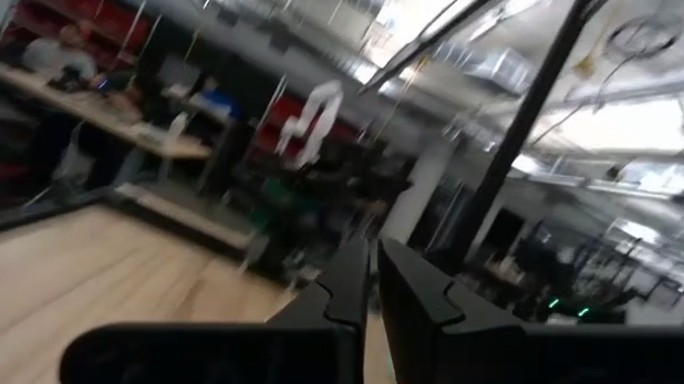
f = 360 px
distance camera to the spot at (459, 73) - 357 centimetres
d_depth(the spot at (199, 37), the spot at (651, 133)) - 76 centimetres
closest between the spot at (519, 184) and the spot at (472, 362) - the spot at (472, 362)
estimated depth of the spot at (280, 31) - 393 centimetres
